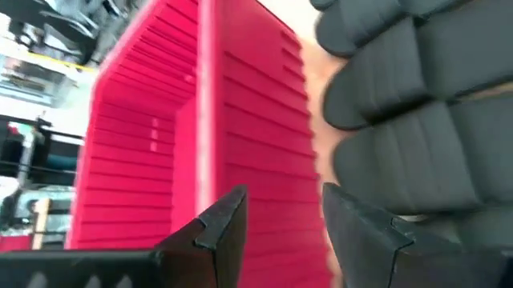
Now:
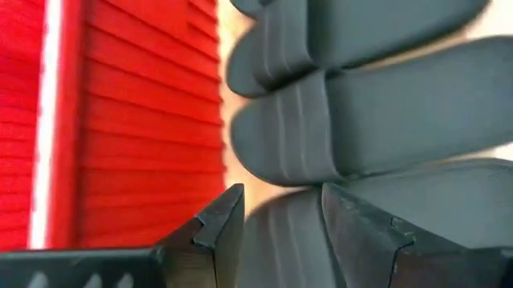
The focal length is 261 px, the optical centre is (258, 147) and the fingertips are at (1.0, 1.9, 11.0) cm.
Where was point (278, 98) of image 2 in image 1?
[389, 128]
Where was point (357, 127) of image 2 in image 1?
[485, 153]
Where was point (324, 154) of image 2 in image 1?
[459, 181]
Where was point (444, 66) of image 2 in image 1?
out of view
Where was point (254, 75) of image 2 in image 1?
[355, 109]
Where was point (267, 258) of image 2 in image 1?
out of view
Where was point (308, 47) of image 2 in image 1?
[423, 79]
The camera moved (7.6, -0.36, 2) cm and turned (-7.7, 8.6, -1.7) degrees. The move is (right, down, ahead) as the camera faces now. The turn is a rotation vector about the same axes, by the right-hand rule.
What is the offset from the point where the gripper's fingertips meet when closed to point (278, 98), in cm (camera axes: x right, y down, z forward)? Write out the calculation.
Same point in image 1: (389, 128)
Lens distortion: small
Without the rotation = (389, 128) rotated by (7.7, -8.6, 1.7) degrees = (346, 98)
Parallax in x = 346 − 278 = 68 px
Pixels from centre = 346 − 258 = 88 px
Depth = (focal length × move right − pixels from centre × move ahead) / parallax = (261 × 7.6 − 88 × 2) / 68 = (1983.6 − 176) / 68 = 1807.6 / 68 = 26.6 cm
Right of the camera = (x − centre x) × depth / focal length = (278 − 258) × 26.6 / 261 = 2.0 cm
Down from the camera = (y − centre y) × depth / focal length = (98 − 147) × 26.6 / 261 = -5.0 cm
From the fingertips = (right, down, depth) − fingertips = (2.0, -5.0, 26.6) − (1.0, 1.9, 11.0) = (1.0, -6.9, 15.6) cm
Would closing now pinch that exact spot? no
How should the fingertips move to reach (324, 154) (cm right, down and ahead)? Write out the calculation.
Same point in image 1: (459, 181)
Lens distortion: small
Without the rotation = (459, 181) rotated by (7.7, -8.6, 1.7) degrees = (401, 149)
Parallax in x = 401 − 324 = 77 px
Pixels from centre = 401 − 258 = 143 px
Depth = (focal length × move right − pixels from centre × move ahead) / parallax = (261 × 7.6 − 143 × 2) / 77 = (1983.6 − 286) / 77 = 1697.6 / 77 = 22.0 cm
Right of the camera = (x − centre x) × depth / focal length = (324 − 258) × 22.0 / 261 = 5.6 cm
Down from the camera = (y − centre y) × depth / focal length = (154 − 147) × 22.0 / 261 = 0.6 cm
From the fingertips = (right, down, depth) − fingertips = (5.6, 0.6, 22.0) − (1.0, 1.9, 11.0) = (4.6, -1.3, 11.0) cm
Would closing now pinch that exact spot? no
